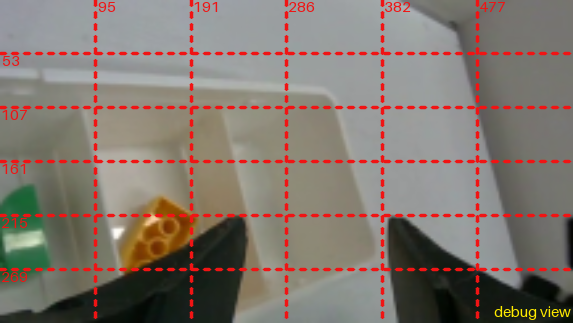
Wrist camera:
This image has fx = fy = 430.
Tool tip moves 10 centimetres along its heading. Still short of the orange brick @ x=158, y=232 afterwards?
no
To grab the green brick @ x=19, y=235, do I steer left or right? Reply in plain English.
Pretty sure it's left.
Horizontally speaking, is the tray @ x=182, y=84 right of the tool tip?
no
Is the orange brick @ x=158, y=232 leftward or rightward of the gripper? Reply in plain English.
Left, judging by the image.
